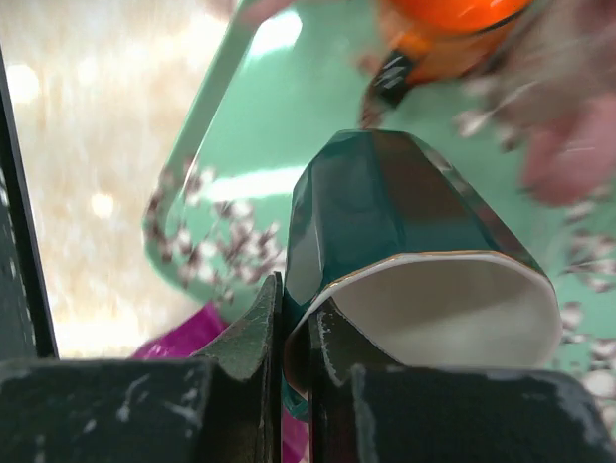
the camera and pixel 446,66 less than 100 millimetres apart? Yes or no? No
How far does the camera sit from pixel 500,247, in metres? 0.105 metres
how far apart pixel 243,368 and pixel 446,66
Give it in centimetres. 21.7 centimetres
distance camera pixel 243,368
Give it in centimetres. 6.9 centimetres
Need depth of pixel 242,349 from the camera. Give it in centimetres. 8.1 centimetres
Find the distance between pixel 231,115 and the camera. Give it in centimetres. 29.1 centimetres
